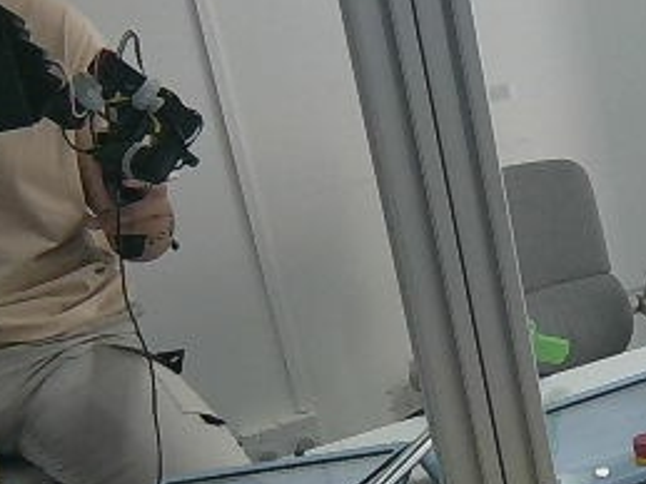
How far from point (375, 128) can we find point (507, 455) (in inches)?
7.46

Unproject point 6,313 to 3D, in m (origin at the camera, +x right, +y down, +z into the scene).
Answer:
(-0.425, 0.100, 1.659)

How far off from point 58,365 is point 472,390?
107.7 centimetres

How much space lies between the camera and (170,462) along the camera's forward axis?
1.481 meters

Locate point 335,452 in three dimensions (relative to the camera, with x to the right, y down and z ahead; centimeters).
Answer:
(1.1, 21.1, 116.2)

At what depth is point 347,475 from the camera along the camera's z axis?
43.56 inches

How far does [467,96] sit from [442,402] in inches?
6.30

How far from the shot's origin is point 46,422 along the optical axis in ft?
4.976

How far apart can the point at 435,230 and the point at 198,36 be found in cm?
201.4

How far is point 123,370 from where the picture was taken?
5.169ft

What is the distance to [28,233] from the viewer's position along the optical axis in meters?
1.667

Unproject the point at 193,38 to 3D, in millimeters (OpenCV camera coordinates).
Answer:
(-259, -413, 2526)

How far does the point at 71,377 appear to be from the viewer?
1557mm

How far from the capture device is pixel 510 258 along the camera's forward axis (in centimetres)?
59.0

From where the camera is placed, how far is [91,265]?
5.637 ft

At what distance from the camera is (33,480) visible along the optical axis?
5.019 ft
